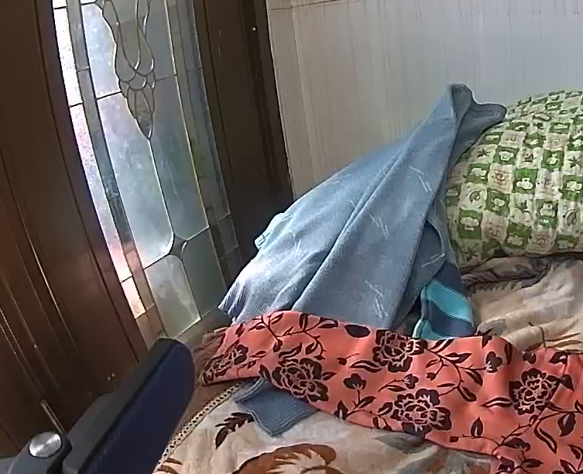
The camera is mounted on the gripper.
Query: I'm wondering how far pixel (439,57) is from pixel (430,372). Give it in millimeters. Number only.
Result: 778
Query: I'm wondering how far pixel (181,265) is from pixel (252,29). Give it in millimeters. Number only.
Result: 609
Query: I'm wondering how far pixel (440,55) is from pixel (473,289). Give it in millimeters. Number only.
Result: 613
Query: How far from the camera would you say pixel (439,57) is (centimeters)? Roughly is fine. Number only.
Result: 102
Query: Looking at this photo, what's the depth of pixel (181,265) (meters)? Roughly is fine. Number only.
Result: 1.10
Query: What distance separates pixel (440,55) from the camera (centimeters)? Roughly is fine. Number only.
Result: 102
